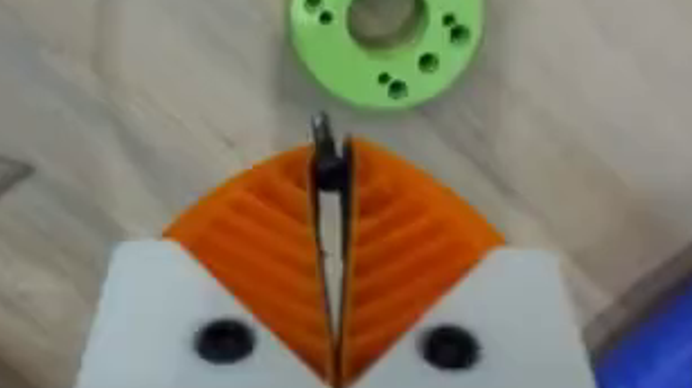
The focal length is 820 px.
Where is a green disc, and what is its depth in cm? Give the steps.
Location: (384, 73)
Opposite edges: (289, 11), (483, 11)
Size in the image = 483 - 289 = 194 px
Real size ≈ 8.9 cm
Distance from the camera = focal length · real size / size in the image = 820 · 8.9 / 194 = 37.6 cm
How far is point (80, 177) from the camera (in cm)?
42.3
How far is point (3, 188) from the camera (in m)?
0.424
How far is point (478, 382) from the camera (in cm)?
12.6
